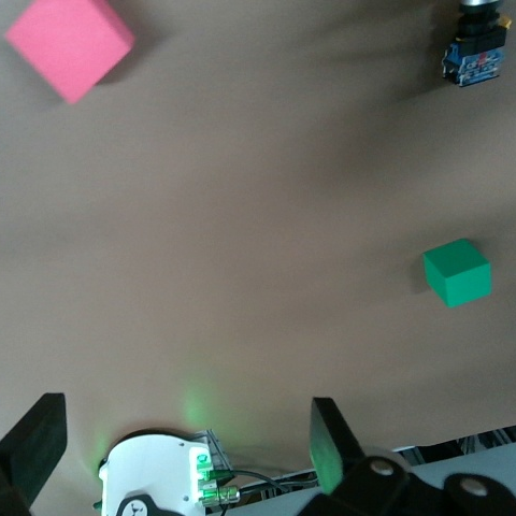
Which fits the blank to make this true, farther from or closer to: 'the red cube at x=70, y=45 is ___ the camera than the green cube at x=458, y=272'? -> closer to
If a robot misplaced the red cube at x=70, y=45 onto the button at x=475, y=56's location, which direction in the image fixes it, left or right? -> left
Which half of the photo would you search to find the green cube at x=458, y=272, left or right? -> right
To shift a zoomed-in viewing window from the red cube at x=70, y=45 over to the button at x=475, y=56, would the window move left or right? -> right
